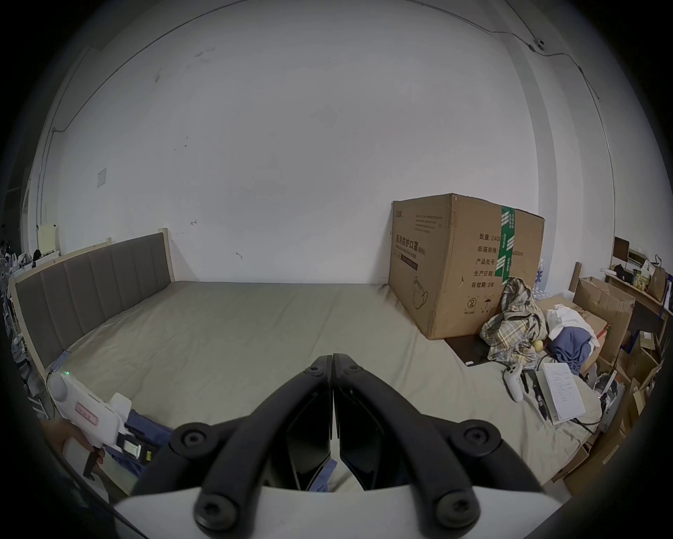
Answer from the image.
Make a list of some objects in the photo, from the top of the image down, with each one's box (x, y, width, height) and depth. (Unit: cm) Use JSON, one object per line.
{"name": "large cardboard box", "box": [388, 194, 156, 145], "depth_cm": 55.0}
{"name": "black laptop", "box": [444, 334, 46, 32], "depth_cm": 54.4}

